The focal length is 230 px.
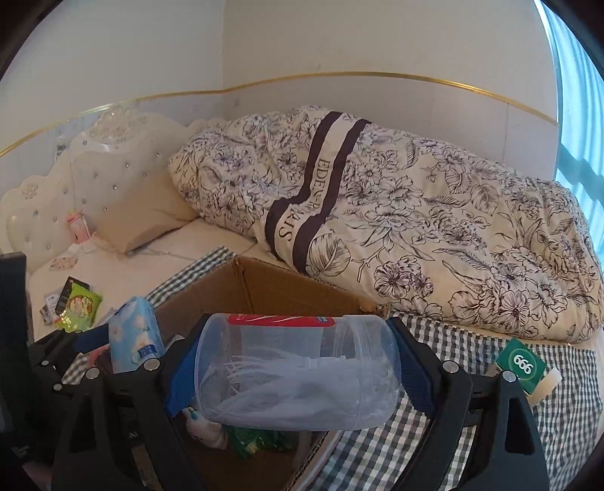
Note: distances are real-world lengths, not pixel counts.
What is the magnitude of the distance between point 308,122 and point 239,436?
82.0 centimetres

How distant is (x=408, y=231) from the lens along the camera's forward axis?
19.43 inches

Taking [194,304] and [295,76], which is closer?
[194,304]

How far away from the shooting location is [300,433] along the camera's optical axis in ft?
0.743

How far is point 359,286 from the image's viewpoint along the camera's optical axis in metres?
0.424

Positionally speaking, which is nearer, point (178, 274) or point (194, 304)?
point (194, 304)

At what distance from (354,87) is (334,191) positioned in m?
0.734

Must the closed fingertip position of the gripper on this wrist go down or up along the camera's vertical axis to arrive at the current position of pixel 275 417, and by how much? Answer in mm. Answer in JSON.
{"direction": "down", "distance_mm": 30}

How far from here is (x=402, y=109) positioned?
0.876 meters

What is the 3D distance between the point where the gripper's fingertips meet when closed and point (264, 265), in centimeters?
18.5

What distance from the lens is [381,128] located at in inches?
27.69

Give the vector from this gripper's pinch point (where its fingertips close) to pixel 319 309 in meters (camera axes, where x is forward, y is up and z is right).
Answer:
(0.155, -0.033, 0.021)

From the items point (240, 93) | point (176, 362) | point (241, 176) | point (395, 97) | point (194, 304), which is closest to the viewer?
point (176, 362)

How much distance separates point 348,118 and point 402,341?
819 mm

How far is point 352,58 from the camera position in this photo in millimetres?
855

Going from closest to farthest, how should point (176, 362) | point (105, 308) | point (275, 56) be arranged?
point (176, 362)
point (105, 308)
point (275, 56)

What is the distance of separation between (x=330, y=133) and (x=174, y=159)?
58.6 cm

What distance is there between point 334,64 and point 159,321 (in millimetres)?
1316

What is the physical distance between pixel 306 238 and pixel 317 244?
0.092ft

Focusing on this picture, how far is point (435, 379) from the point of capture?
6.4 cm

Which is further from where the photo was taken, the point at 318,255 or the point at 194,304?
the point at 318,255

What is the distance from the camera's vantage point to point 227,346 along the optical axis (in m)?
0.093

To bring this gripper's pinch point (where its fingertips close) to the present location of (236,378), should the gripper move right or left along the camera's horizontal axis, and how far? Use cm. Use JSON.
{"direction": "left", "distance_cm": 2.8}

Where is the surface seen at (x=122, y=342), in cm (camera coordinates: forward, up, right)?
(13.5, -7.1, -14.2)

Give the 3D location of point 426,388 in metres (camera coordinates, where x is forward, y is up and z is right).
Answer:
(0.064, -0.048, 0.044)

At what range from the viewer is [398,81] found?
0.814m

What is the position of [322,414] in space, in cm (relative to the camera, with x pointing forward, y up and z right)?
(7.9, -6.6, 0.9)
